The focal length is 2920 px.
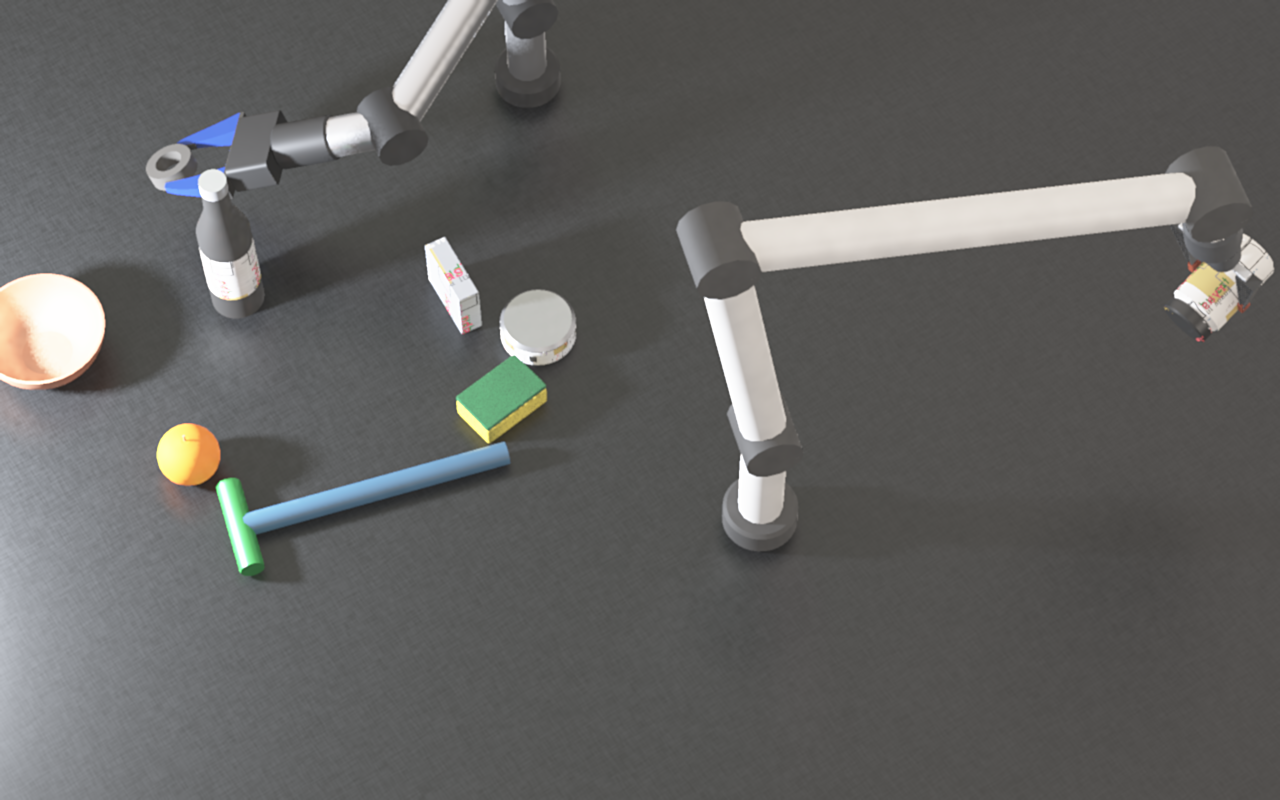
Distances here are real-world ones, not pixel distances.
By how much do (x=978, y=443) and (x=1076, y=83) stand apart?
20.42 inches

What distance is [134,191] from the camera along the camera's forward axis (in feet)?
11.250

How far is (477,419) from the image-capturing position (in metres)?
3.231

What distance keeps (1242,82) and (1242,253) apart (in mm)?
545

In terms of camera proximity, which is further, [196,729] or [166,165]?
[166,165]

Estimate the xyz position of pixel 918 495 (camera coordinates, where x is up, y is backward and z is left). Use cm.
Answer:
(-10.5, -321.8, -30.7)

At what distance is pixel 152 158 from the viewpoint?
333.4 cm

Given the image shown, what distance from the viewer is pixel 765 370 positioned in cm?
288.9

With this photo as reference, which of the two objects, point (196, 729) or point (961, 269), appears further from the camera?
point (961, 269)

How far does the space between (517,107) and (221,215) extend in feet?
1.504

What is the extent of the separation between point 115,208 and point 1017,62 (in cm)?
108.9

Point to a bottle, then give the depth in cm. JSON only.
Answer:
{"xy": [227, 250], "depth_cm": 322.0}

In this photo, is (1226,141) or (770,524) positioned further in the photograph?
(1226,141)

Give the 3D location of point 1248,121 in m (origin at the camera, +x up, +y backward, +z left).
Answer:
(0.331, -3.475, -0.724)

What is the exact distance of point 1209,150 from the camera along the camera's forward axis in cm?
277.4

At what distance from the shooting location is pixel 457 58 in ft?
10.666

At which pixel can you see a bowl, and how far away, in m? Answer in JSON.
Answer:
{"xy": [48, 331], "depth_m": 3.326}

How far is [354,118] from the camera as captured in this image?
323.9 cm

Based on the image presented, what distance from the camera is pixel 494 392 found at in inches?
127.88
